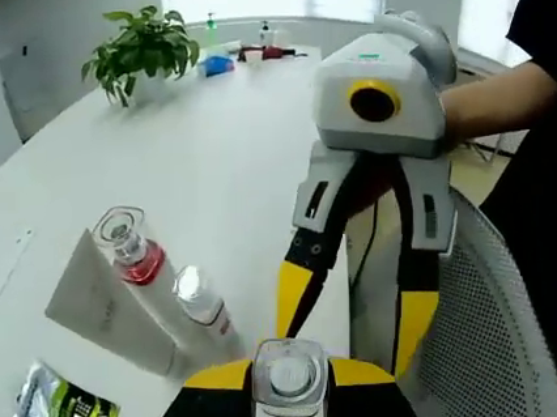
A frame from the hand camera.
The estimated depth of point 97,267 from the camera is 142 mm.
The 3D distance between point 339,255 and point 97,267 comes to 288 mm.
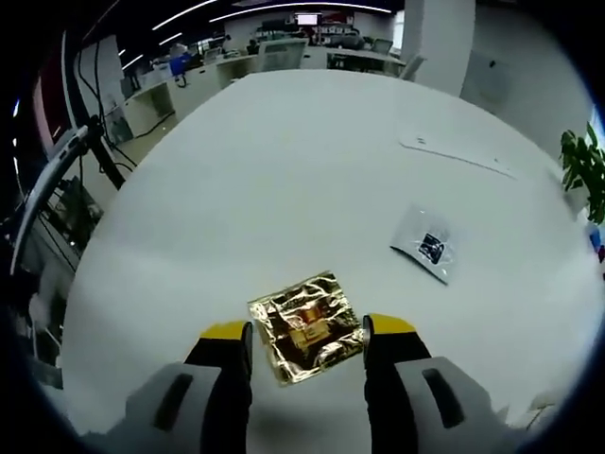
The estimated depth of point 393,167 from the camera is 214 mm.
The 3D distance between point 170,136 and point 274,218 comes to 345 mm.
